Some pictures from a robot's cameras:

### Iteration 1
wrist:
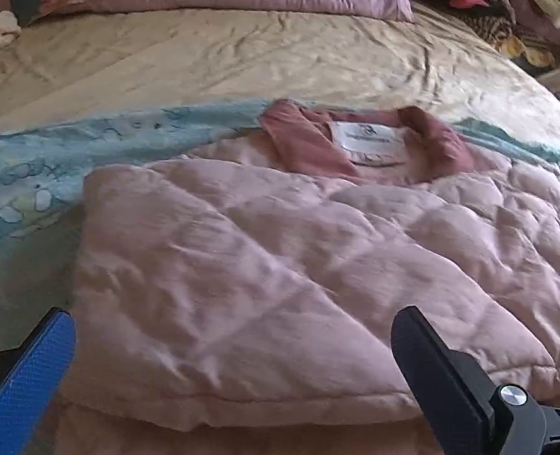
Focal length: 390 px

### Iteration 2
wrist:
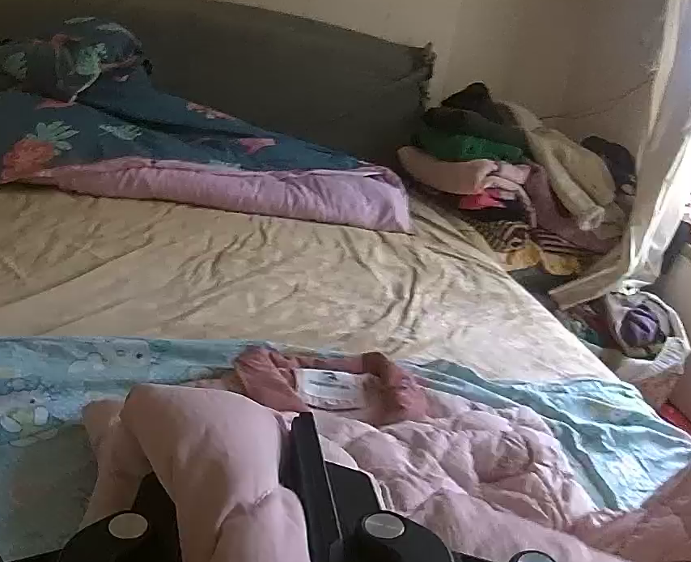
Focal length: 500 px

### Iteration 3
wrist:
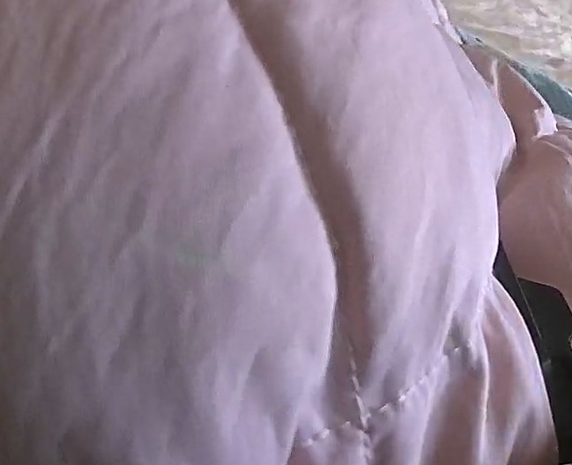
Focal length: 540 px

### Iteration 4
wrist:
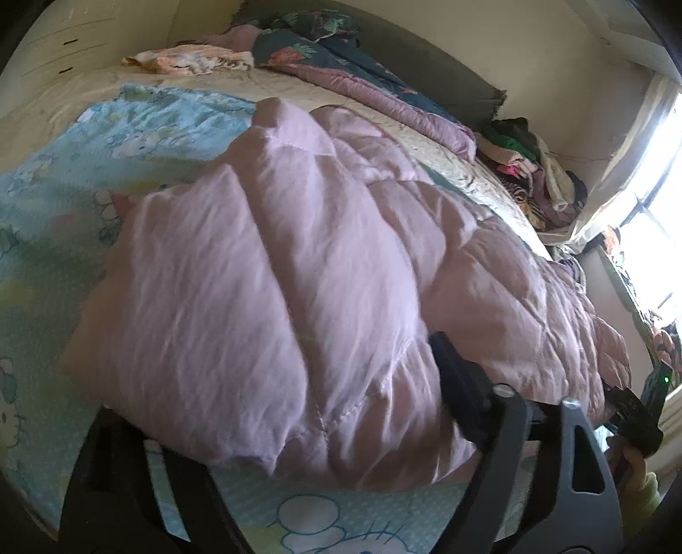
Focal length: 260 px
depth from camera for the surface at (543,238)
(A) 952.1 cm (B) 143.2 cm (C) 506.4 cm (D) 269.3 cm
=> (B) 143.2 cm
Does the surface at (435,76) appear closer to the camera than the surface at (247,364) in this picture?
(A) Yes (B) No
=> (B) No
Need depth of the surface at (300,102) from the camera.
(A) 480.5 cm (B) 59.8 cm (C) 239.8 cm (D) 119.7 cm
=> (B) 59.8 cm
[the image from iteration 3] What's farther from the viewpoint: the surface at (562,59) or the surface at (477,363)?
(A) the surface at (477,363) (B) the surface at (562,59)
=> (B) the surface at (562,59)
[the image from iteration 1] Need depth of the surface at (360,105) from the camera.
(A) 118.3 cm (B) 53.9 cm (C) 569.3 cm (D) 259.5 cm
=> (B) 53.9 cm
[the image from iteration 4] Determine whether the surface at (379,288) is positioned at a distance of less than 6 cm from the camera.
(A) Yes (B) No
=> (B) No
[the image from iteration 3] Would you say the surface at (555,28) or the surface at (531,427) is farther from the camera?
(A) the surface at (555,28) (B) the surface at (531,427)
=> (A) the surface at (555,28)
